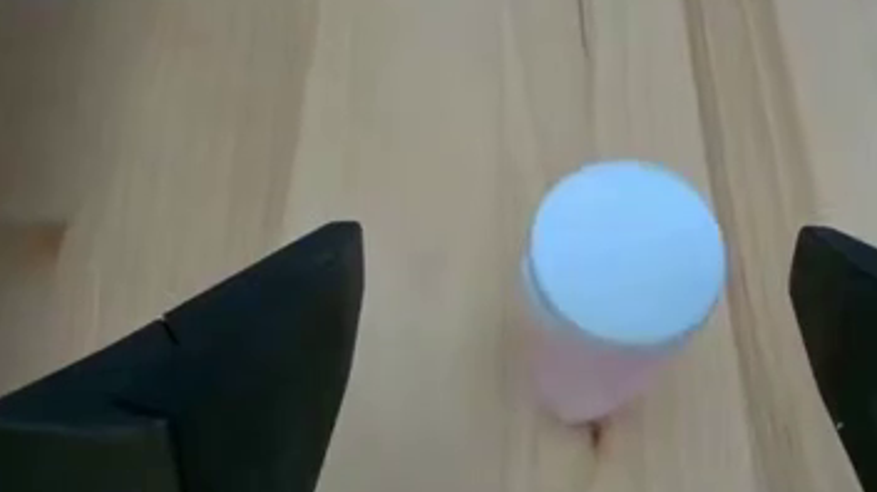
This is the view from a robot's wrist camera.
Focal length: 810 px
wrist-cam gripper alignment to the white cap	0.6cm to the right, 0.2cm up
